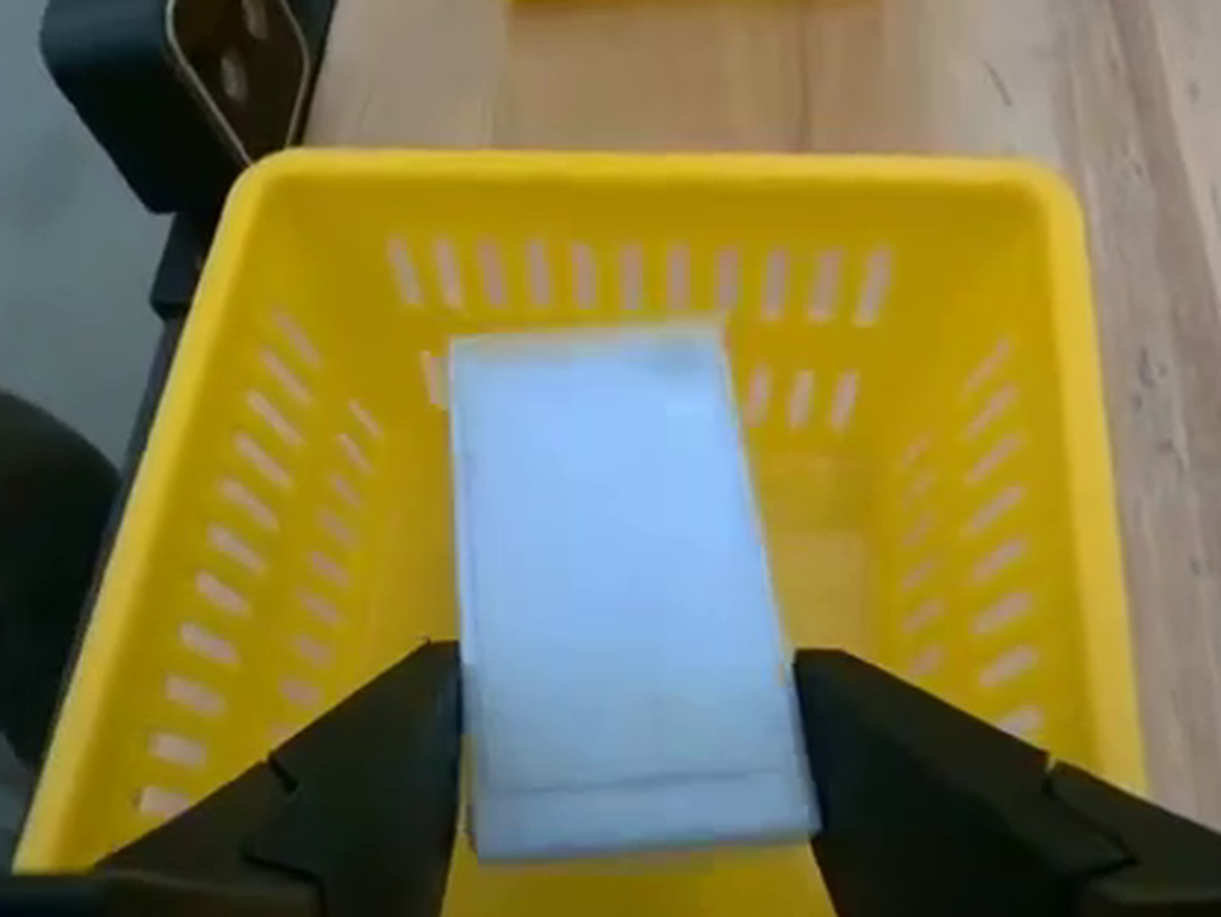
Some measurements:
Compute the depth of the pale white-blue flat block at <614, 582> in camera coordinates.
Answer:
It's 10.1 centimetres away.
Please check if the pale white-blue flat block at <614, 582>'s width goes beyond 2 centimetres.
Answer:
Yes.
